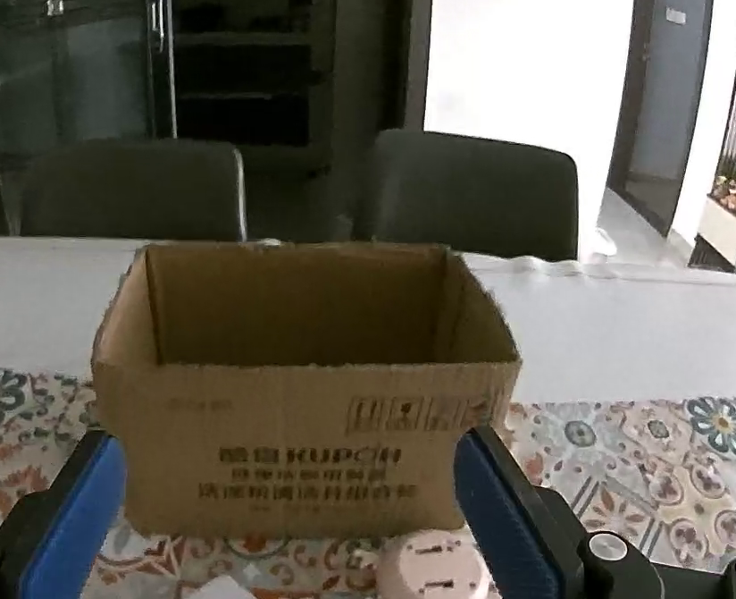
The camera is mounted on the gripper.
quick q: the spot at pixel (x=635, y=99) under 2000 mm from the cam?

no

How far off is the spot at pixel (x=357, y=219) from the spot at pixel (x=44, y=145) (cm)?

roughly 126.1 cm

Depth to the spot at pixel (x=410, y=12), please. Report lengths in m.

roughly 1.324 m

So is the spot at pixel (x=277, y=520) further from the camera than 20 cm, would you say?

yes

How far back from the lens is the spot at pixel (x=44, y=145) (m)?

roughly 1.540 m

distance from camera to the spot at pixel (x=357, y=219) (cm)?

roughly 93.4 cm

